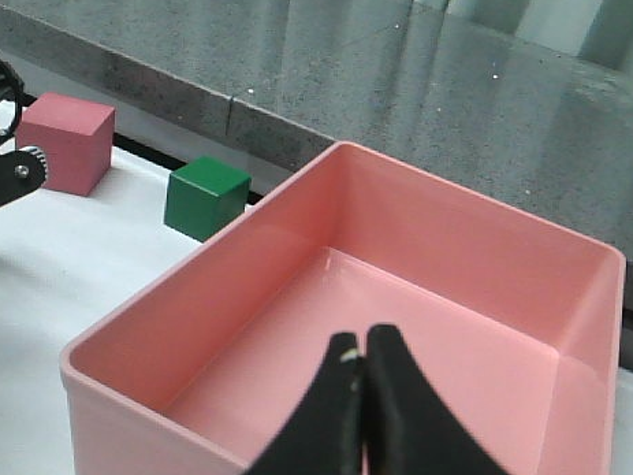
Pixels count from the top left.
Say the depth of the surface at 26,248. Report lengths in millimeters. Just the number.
519
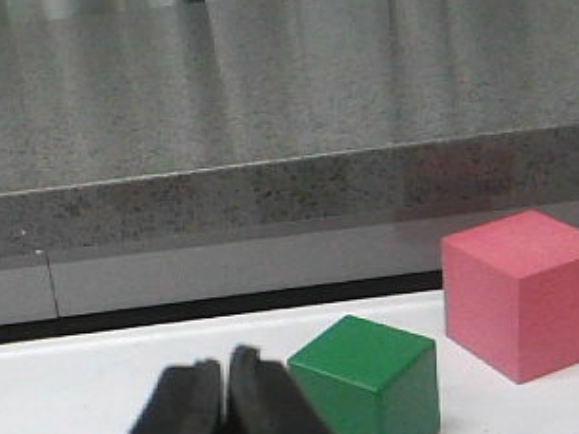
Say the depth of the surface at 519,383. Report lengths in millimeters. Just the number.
472
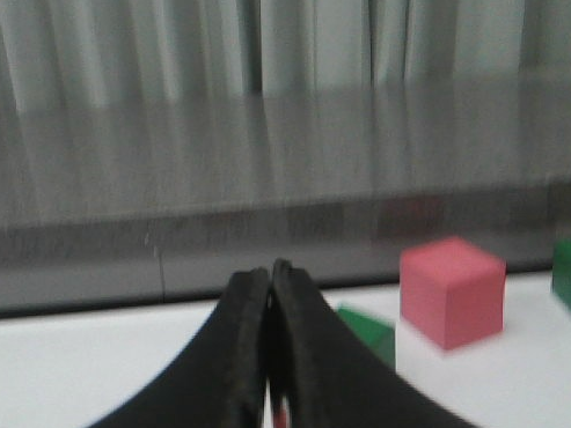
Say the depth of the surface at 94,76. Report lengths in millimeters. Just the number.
1130
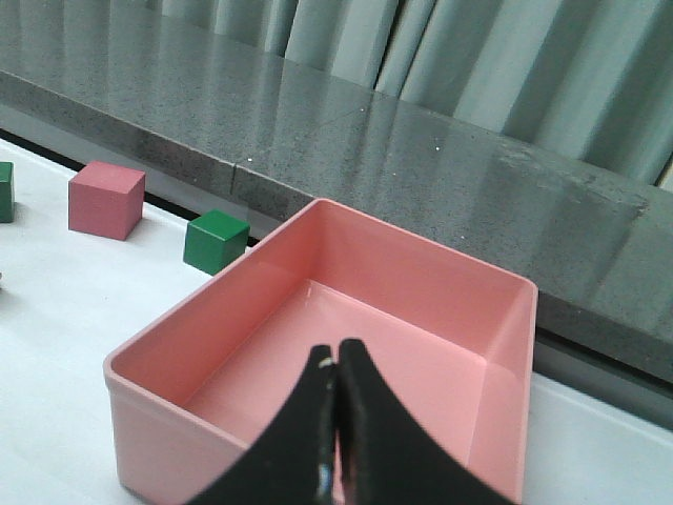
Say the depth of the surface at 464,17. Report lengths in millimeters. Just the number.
1065
